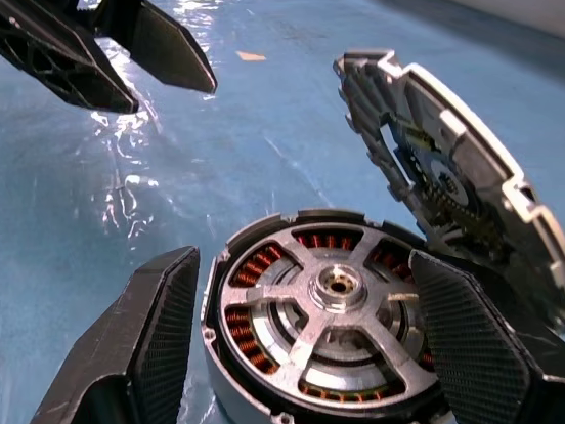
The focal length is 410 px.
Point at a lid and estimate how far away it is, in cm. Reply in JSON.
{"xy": [470, 197], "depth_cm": 9.4}
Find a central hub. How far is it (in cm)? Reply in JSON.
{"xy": [340, 290], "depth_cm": 13.3}
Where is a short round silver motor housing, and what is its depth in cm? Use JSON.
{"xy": [319, 358], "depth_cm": 11.9}
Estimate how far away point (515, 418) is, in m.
0.06
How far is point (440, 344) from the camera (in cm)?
8.9
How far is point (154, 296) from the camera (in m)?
0.07
